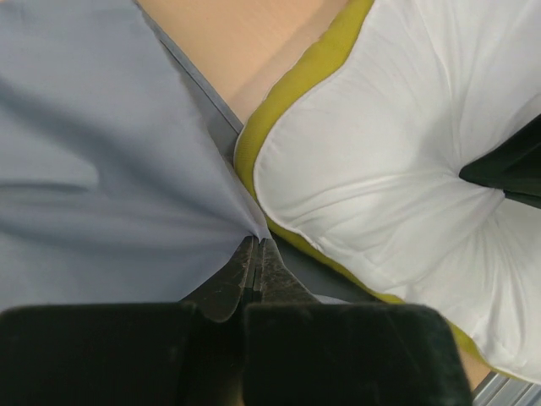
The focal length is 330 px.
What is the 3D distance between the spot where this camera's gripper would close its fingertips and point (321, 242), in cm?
9.9

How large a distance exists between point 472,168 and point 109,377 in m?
0.28

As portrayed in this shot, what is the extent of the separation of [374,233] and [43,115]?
23.9cm

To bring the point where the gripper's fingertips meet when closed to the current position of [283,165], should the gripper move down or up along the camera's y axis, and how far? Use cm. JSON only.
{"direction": "up", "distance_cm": 4.6}

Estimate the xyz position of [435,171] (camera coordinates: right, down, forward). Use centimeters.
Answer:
(12.8, -2.9, 25.8)

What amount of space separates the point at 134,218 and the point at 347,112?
16.8cm

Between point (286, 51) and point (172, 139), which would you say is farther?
point (286, 51)

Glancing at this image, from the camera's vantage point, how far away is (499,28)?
0.26 meters

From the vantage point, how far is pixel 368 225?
0.788ft

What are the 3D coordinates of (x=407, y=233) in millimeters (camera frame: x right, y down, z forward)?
(101, 20, 248)

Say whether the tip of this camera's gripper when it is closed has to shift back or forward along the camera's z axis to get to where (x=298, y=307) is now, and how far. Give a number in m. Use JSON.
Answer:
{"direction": "back", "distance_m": 0.115}

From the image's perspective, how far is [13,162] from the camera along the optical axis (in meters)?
0.21

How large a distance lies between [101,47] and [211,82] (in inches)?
3.53

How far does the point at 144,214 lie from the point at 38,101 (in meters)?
0.10

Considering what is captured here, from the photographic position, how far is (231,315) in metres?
0.07

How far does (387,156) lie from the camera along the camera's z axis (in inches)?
9.77

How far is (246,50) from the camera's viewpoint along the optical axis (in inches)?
11.40

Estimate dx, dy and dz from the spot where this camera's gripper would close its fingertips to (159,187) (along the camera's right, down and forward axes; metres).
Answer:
(-0.070, -0.030, 0.070)

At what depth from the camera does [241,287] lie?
89mm

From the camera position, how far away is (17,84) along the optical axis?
206mm

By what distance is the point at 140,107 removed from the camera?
0.22 meters

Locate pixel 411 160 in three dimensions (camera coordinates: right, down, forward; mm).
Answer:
(106, -36, 253)

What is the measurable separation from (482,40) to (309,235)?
0.678 ft

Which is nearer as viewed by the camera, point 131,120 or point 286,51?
point 131,120
